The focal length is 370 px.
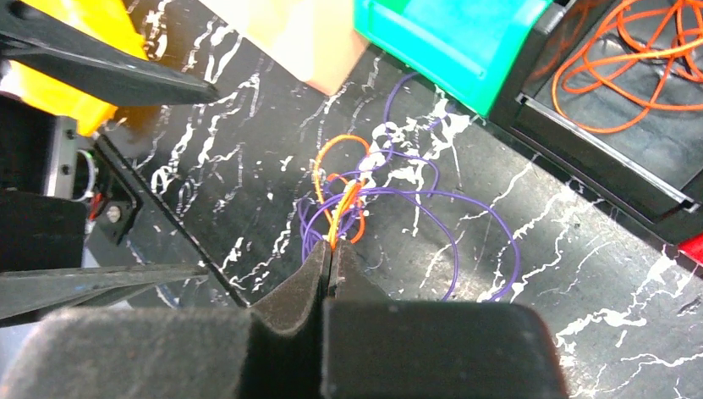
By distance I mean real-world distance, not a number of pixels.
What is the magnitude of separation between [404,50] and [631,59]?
0.448ft

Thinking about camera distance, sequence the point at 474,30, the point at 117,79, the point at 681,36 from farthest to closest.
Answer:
the point at 474,30
the point at 681,36
the point at 117,79

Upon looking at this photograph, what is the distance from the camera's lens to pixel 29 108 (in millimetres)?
188

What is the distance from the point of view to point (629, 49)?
0.720 ft

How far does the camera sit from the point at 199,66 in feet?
1.28

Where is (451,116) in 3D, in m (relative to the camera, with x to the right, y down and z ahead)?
(0.074, -0.061, 0.270)

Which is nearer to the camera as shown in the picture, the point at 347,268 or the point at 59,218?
the point at 347,268

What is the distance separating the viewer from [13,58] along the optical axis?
0.16 meters

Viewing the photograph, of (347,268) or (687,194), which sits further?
(687,194)

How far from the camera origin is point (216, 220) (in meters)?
0.37

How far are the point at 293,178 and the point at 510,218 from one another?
183mm

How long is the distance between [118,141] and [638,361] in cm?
53.9

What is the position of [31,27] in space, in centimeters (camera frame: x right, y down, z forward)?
(-13.2, -7.1, 15.1)

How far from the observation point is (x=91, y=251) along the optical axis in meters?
0.47

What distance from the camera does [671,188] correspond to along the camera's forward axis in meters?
0.18

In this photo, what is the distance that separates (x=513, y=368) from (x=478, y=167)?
0.808ft

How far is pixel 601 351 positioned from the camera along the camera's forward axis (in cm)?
22.5

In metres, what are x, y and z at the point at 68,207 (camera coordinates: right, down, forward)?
(-0.148, 0.004, 0.190)

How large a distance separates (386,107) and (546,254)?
15.9 cm

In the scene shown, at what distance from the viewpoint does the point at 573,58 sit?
0.760 feet

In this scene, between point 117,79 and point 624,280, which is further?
point 624,280

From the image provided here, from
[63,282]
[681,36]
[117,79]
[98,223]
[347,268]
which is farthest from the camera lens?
[98,223]

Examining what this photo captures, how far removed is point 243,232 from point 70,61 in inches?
8.58
